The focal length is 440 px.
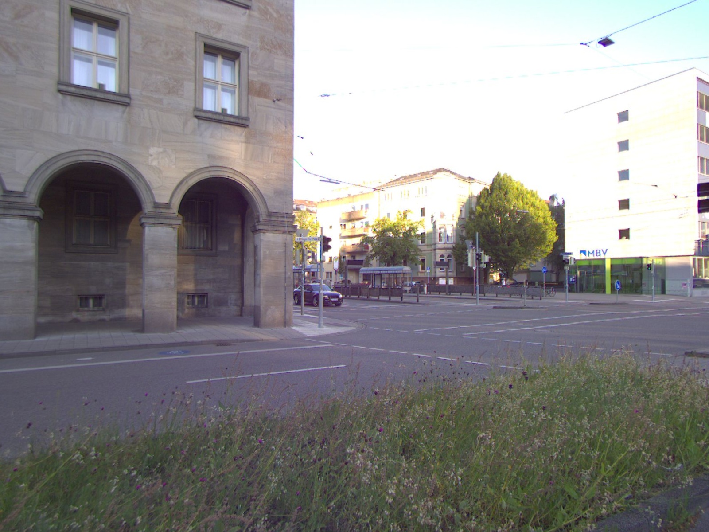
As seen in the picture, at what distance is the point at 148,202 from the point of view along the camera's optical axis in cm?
1274

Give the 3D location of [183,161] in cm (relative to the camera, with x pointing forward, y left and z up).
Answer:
(1334, 533, 313)

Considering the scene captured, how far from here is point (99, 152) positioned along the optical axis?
12.1m

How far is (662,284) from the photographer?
48495mm

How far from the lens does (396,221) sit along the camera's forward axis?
6153 centimetres

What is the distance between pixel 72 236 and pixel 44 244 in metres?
0.89

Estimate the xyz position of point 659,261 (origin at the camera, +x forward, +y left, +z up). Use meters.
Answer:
(49.21, -33.29, 0.43)

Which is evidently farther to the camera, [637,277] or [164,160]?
[637,277]

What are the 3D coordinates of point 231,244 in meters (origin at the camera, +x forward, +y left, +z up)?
(17.59, 5.03, 0.82)

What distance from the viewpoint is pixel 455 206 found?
6589 centimetres

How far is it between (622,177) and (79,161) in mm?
56270

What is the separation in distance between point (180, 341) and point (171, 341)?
232mm

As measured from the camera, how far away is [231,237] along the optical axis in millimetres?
17601

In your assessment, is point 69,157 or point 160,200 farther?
point 160,200

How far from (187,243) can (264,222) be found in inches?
167

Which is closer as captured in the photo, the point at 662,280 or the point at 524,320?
the point at 524,320

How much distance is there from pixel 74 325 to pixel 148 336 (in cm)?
348

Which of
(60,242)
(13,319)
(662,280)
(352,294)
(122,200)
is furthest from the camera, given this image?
(662,280)

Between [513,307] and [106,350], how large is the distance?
1886cm

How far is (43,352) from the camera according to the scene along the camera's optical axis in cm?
969

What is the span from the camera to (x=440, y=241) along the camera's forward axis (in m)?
63.4

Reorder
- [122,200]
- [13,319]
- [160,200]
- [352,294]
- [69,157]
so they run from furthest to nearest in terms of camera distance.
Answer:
[352,294]
[122,200]
[160,200]
[69,157]
[13,319]

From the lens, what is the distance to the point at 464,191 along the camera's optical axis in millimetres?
67893
